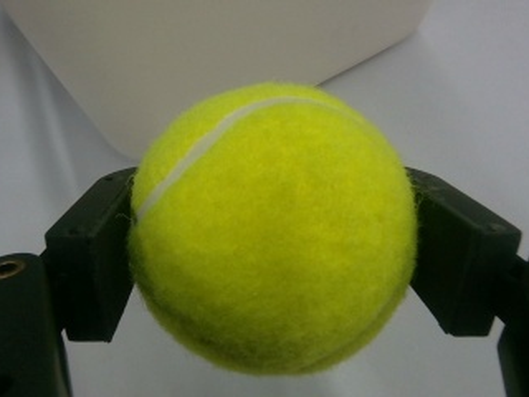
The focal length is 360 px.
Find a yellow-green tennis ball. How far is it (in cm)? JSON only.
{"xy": [271, 235], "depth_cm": 7.1}
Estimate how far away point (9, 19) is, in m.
0.317
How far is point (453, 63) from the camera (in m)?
0.251
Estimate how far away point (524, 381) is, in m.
0.063
